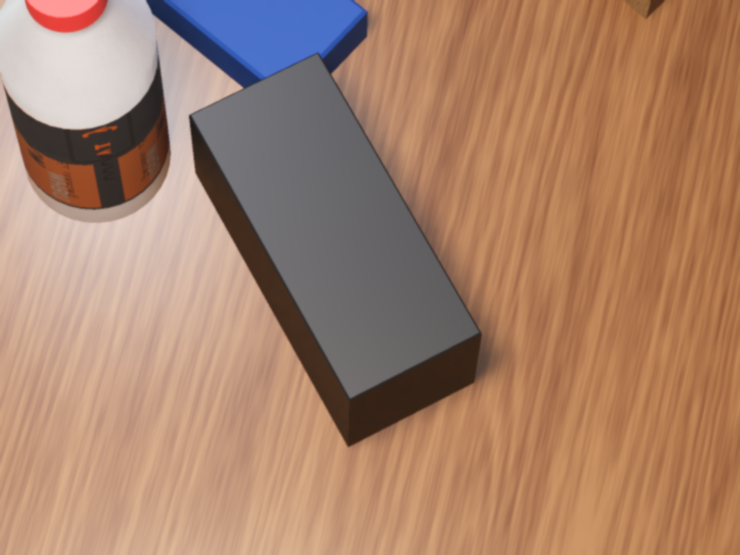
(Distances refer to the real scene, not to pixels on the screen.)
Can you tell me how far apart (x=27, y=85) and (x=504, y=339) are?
22.2 cm

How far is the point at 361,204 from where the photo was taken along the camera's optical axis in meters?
1.105

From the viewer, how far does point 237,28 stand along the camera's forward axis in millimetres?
1167

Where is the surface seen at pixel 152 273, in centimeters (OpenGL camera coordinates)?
(-8.6, 0.2, -116.0)

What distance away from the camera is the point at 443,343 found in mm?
1087

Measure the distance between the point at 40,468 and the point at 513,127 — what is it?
235mm

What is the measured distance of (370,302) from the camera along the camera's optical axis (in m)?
1.092

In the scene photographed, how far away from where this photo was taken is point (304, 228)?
3.614 feet

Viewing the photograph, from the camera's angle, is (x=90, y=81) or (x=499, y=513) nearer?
(x=90, y=81)

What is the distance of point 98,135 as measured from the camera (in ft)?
3.556

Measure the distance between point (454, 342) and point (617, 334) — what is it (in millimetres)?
94

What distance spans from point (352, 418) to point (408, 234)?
0.238 feet

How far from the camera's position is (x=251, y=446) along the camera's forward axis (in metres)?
1.136

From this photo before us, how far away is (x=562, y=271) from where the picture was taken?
45.77 inches

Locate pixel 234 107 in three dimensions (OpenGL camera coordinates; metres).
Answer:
(-0.052, 0.065, -1.118)

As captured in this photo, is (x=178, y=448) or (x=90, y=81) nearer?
(x=90, y=81)

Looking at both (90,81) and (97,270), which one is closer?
(90,81)
